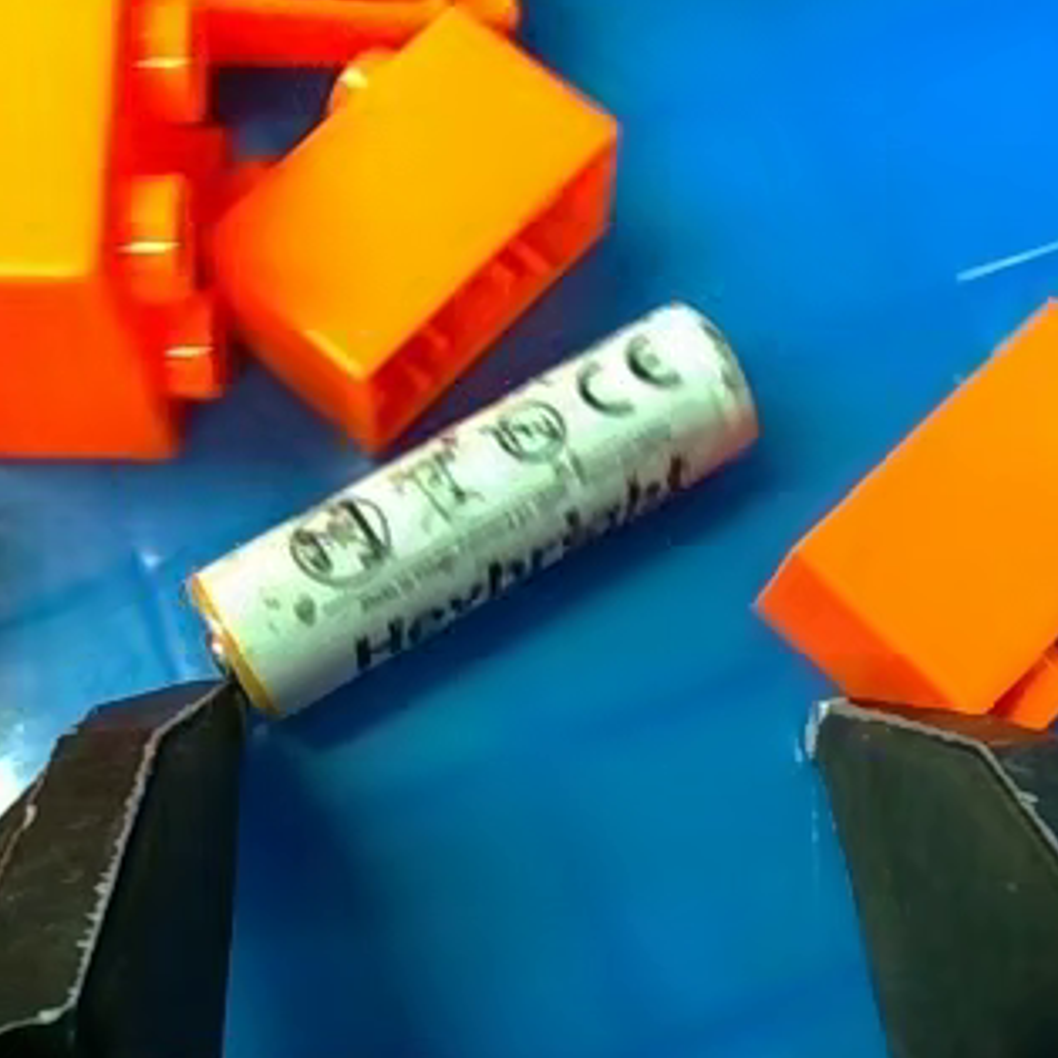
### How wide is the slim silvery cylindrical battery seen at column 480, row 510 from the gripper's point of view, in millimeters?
13 millimeters.

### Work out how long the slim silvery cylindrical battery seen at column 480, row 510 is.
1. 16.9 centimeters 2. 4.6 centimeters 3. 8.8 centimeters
2. 4.6 centimeters

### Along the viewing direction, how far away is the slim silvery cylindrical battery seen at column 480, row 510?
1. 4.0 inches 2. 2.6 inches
1. 4.0 inches

